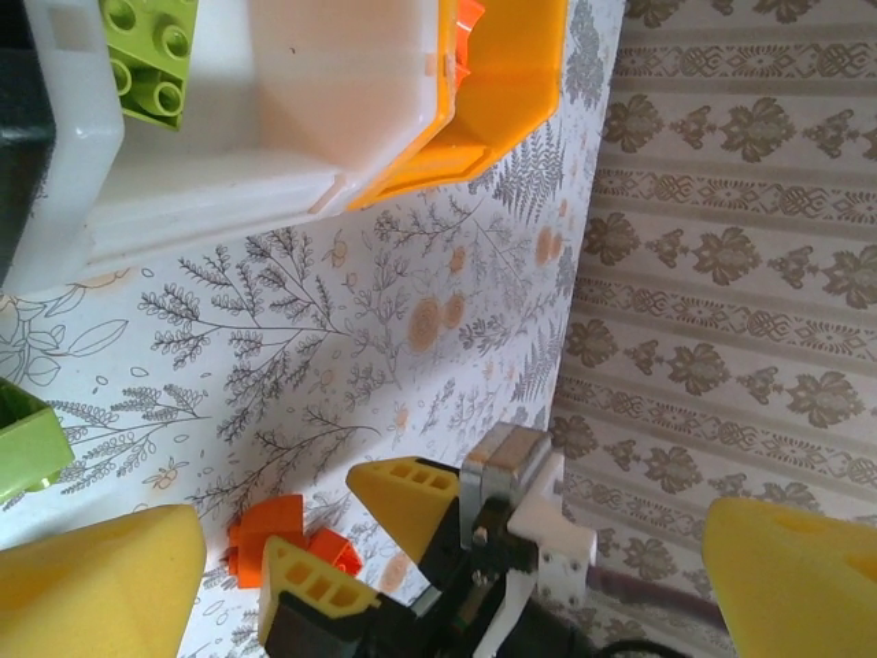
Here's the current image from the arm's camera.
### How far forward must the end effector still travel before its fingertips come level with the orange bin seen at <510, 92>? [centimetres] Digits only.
23.3

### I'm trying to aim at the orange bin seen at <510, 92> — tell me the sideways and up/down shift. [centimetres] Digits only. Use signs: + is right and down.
[3.2, -6.2]

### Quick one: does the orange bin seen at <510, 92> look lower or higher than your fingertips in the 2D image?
higher

